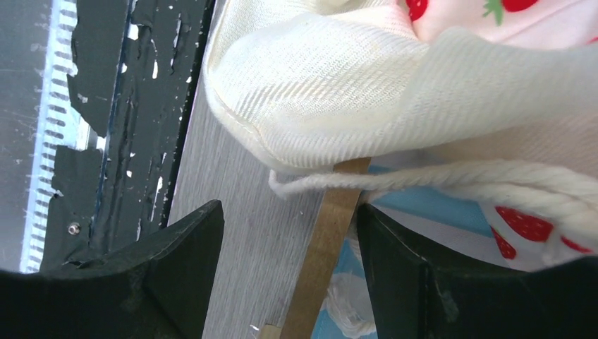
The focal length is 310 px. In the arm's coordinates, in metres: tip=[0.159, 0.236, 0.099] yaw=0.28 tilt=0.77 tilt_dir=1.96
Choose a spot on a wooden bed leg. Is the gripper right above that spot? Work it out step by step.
Wooden bed leg: at (339, 201)
Going straight down, the gripper lands at: (302, 183)
Offset right in the picture ≈ 0.023 m
Offset up in the picture ≈ 0.011 m (measured parallel to the ground, though from here the point appears below the landing spot)
Picture right, in the arm's axes = (cos(yaw), sin(yaw)) = (cos(0.28), sin(0.28)) = (0.961, 0.276)
Picture up, in the arm's axes = (-sin(yaw), cos(yaw)) = (-0.276, 0.961)
Move = offset right × picture right + offset up × picture up = 0.023 × (0.961, 0.276) + 0.011 × (-0.276, 0.961) = (0.019, 0.017) m
Target = tip + move = (0.159, 0.236) + (0.019, 0.017) = (0.178, 0.253) m
Distance to move = √(0.019² + 0.017²) = 0.025 m
Lined up (within 0.02 m)? 0.025 ≥ 0.02, so no
